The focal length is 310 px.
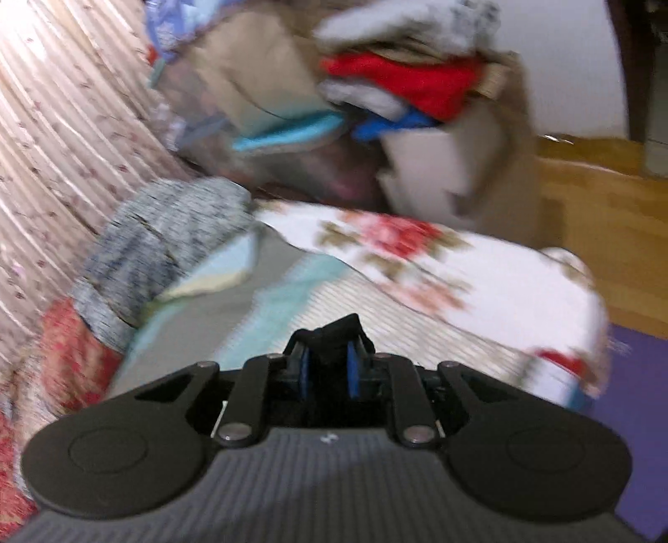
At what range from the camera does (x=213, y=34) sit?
0.385 m

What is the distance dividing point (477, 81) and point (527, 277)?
0.263 m

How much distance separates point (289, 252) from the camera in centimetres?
57.9

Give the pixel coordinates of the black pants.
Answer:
(338, 334)

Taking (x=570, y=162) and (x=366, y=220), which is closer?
(x=366, y=220)

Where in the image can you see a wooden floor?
(606,217)

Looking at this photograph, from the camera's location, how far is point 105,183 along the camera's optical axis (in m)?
1.003

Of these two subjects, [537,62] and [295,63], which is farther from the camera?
[537,62]

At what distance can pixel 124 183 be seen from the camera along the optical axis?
1.054m

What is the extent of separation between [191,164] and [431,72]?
1017mm

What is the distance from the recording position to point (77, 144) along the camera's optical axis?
868mm

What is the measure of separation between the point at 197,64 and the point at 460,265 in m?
0.585

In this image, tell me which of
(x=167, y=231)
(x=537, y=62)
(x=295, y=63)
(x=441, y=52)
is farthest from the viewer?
(x=537, y=62)

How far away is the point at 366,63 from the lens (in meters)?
0.331

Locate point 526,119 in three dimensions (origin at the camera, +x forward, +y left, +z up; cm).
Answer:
(42.9, -35.7, 26.8)

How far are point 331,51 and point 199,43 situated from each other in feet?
0.879

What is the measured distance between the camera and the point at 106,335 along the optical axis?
0.616 metres

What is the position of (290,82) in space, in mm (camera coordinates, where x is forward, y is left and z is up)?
(399, 55, 276)

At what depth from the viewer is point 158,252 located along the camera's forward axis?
68.0 centimetres
